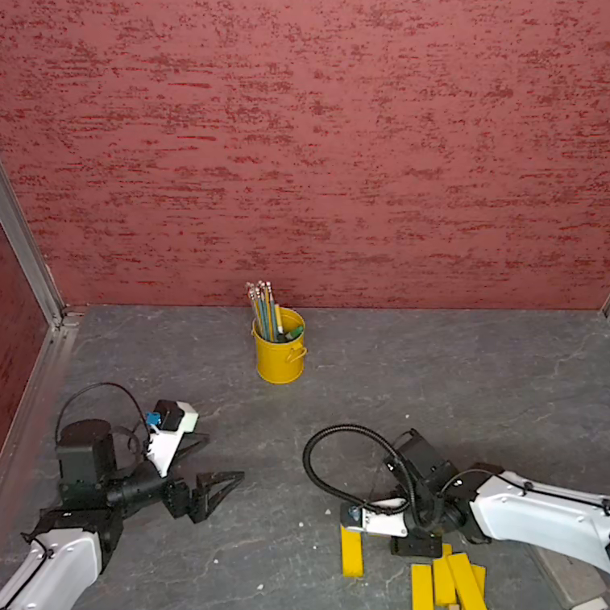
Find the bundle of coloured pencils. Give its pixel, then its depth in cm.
(266, 313), 104.0 cm
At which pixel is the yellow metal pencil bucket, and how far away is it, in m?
(279, 359), 1.061 m
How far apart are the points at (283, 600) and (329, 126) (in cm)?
74.0
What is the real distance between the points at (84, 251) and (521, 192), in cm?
83.7
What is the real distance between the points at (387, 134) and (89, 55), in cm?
47.1
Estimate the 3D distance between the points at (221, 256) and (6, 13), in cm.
50.4
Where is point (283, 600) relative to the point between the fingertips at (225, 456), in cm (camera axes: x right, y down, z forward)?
8.1, 21.7, 3.1
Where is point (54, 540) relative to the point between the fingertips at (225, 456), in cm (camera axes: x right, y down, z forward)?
-14.1, 5.0, -23.1
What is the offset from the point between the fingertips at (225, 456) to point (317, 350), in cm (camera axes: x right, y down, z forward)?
13.7, -15.9, 34.8
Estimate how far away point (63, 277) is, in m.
1.21
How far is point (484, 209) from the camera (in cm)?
106.7
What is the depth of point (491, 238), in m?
1.12
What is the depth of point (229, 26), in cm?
82.8
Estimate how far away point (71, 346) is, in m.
1.20
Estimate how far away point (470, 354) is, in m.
1.18
